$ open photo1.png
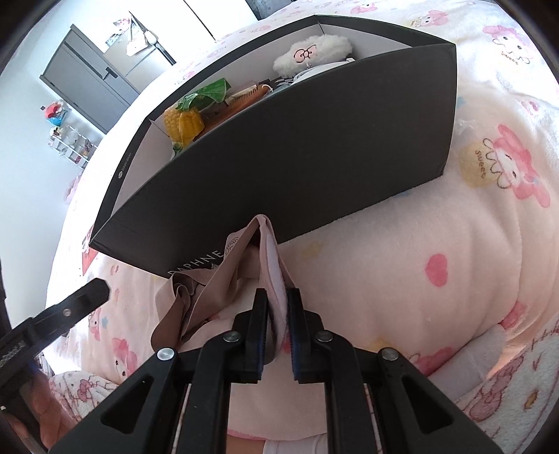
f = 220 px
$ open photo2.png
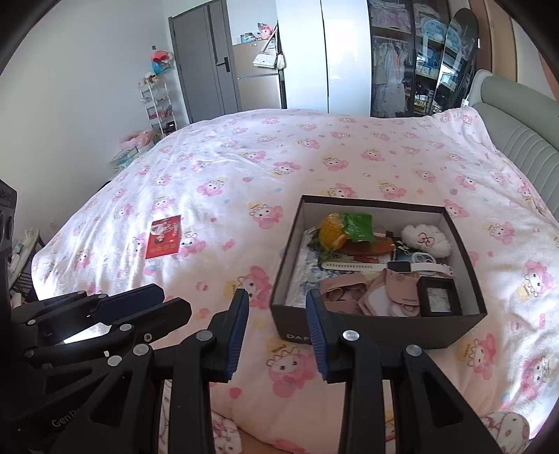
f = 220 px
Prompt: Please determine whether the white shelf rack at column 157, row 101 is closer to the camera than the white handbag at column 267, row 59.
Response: No

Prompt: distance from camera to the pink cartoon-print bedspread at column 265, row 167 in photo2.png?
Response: 67.3 centimetres

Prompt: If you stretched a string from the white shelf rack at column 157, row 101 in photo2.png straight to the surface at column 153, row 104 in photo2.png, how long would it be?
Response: 6.9 centimetres

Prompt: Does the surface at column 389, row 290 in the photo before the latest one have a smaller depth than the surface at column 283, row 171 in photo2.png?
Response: Yes

